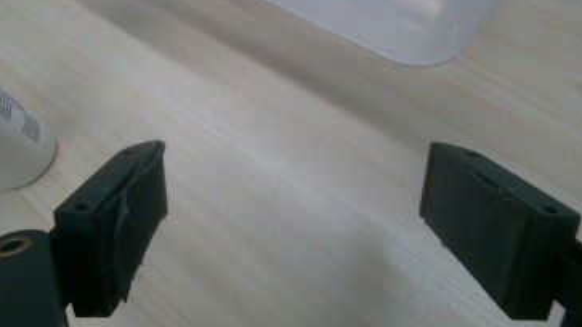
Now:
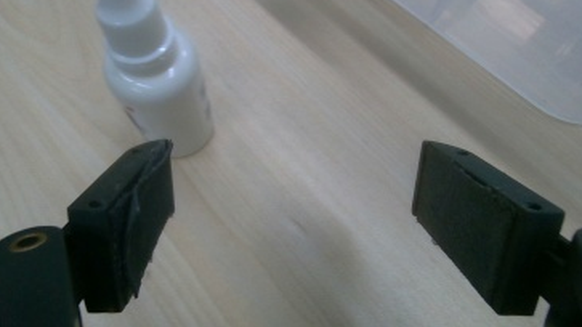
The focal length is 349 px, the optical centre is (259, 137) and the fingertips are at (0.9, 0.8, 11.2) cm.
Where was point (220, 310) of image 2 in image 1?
out of view
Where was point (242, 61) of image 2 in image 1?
[87, 75]
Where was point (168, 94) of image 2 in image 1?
out of view
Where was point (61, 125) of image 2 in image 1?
out of view
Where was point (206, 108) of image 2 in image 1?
[24, 128]
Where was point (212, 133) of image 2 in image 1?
[55, 154]
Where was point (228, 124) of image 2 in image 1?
[73, 141]
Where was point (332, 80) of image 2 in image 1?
[181, 76]
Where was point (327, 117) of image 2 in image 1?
[178, 113]
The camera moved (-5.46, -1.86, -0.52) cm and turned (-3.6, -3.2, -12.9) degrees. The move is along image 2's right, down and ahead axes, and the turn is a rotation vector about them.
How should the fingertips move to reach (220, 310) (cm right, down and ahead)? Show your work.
Same point in image 1: out of view, so can't triangulate
Depth by eye ≈ 12.9 cm
Right of the camera = (x - centre x) · depth / focal length = (220 - 259) · 12.9 / 349 = -1.4 cm
Down from the camera = (y - centre y) · depth / focal length = (310 - 137) · 12.9 / 349 = 6.4 cm
Offset = (right, down, depth) - fingertips = (-1.4, 6.4, 12.9) - (0.9, 0.8, 11.2) = (-2.3, 5.6, 1.7) cm
Would closing now pinch that exact spot? no
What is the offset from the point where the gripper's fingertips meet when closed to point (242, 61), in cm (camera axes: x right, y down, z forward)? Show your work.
Same point in image 1: (87, 75)
Lens distortion: small
Without the rotation = (87, 75) rotated by (3.6, 3.2, 12.9) degrees = (128, 19)
Disparity in x = 128 - 242 = -114 px
Pixels from centre = 128 - 259 = -131 px
Depth = (focal length · move right - pixels from centre · move ahead) / disparity = (349 · (-5.46) - (-131) · (-0.52)) / (-114) = (-1905.54 - 68.12) / (-114) = -1973.66 / (-114) = 17.3 cm
Right of the camera = (x - centre x) · depth / focal length = (242 - 259) · 17.3 / 349 = -0.8 cm
Down from the camera = (y - centre y) · depth / focal length = (61 - 137) · 17.3 / 349 = -3.8 cm
Offset = (right, down, depth) - fingertips = (-0.8, -3.8, 17.3) - (0.9, 0.8, 11.2) = (-1.7, -4.6, 6.1) cm
Would closing now pinch that exact spot? no
